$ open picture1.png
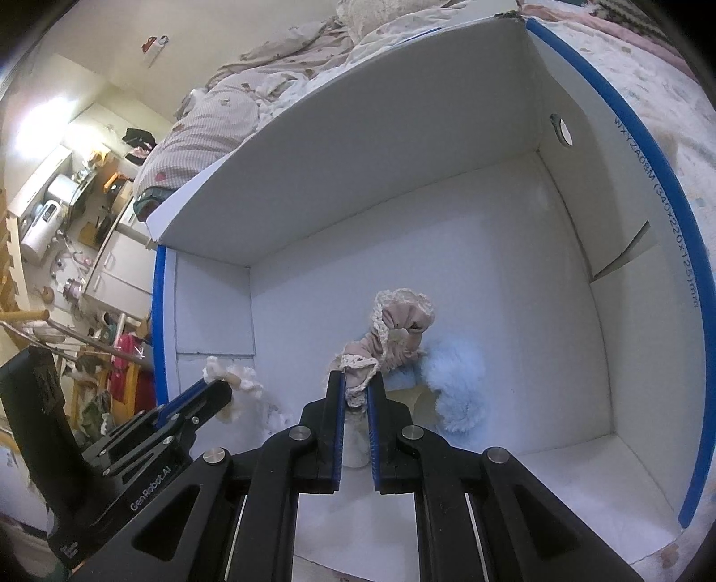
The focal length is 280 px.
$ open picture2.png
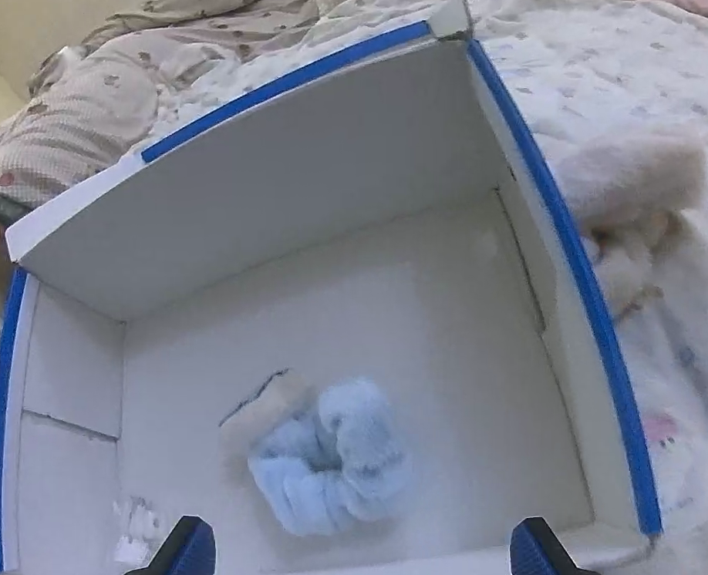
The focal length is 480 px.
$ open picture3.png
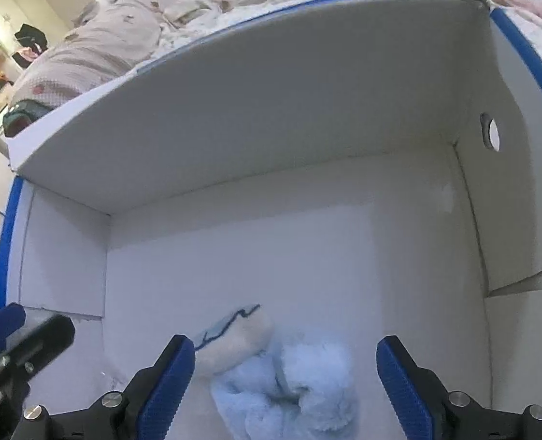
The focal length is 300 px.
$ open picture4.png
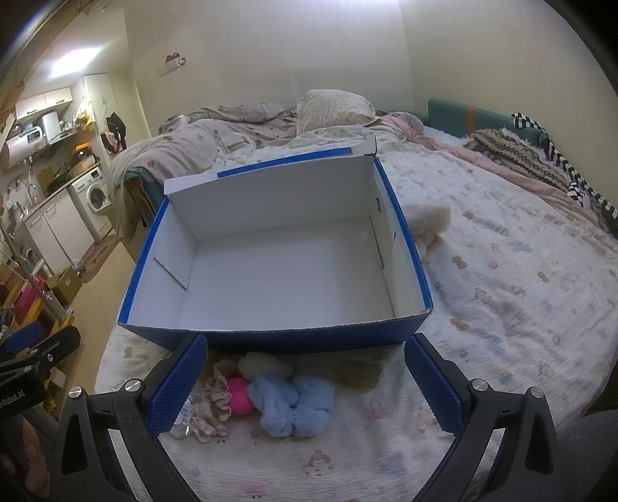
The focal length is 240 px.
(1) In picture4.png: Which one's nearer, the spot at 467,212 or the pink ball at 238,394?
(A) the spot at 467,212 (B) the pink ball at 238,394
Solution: B
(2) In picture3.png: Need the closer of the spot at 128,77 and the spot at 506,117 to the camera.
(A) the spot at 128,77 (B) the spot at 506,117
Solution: B
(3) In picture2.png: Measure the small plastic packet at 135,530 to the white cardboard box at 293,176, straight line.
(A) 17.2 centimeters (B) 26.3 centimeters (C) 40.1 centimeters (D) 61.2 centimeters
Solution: B
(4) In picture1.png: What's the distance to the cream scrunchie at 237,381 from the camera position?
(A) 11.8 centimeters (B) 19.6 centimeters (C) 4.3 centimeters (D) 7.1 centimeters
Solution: B
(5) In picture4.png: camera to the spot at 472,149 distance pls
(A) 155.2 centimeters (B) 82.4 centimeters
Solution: B
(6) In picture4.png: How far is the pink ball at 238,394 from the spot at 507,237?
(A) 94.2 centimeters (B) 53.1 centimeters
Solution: B
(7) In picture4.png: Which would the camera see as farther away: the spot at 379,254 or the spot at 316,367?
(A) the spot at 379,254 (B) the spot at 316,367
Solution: A
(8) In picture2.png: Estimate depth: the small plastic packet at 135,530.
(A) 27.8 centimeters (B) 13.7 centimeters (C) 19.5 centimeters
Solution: A
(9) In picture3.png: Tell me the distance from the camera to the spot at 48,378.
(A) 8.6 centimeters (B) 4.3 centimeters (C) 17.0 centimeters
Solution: C
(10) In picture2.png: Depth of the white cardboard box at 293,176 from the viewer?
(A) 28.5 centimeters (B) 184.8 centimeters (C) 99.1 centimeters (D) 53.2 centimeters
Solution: A
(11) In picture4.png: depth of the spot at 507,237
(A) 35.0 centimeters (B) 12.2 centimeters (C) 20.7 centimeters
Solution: A
